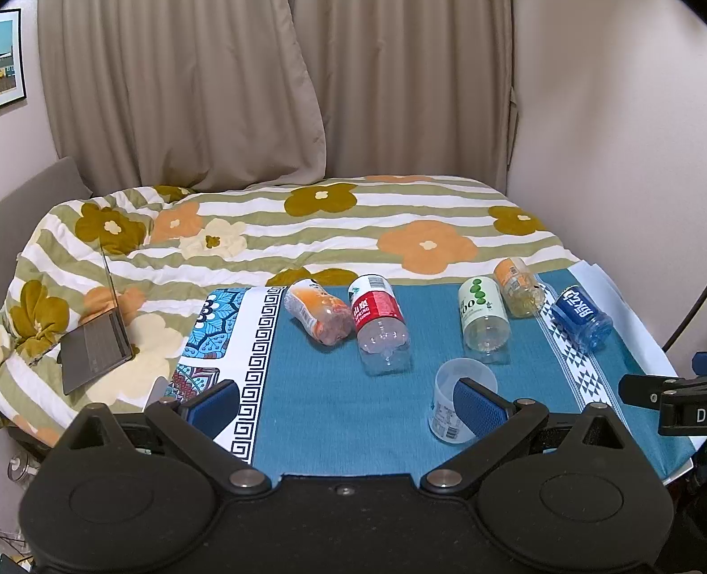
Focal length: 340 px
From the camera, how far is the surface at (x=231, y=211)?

118.5 centimeters.

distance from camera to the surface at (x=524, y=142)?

124.1 centimeters.

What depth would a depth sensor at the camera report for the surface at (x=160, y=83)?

110.7 centimeters.

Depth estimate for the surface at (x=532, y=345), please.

42.0 centimeters.

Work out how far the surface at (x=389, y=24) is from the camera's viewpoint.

108.3 centimeters.

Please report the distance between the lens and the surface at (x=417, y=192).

123.5 centimeters.

